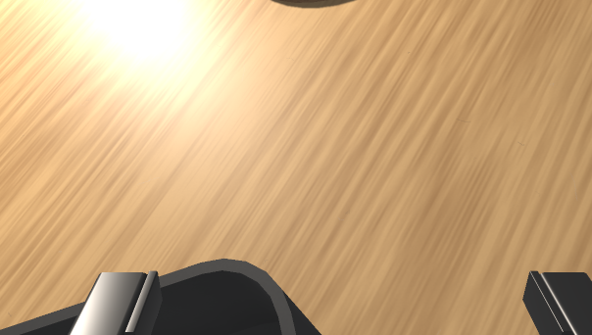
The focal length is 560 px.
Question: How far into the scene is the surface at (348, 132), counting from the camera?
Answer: The z-distance from the camera to the surface at (348, 132) is 0.246m.

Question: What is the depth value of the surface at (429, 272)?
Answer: The surface at (429, 272) sits 0.204m from the camera.

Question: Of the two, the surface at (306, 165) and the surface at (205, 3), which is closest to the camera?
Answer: In this photo, of the surface at (306, 165) and the surface at (205, 3), the one closer to the camera is the surface at (306, 165).

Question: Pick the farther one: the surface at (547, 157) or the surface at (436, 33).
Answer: Comparing the surface at (436, 33) and the surface at (547, 157), the more distant object is the surface at (436, 33).

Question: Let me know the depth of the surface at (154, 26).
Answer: The camera sees the surface at (154, 26) at a depth of 0.318m.

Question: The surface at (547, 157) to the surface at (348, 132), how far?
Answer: The surface at (348, 132) lies at a distance from the surface at (547, 157) of about 0.083m.

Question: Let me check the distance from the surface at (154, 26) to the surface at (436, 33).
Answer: In the real scene, the surface at (154, 26) and the surface at (436, 33) are separated by 0.157m, point to point.

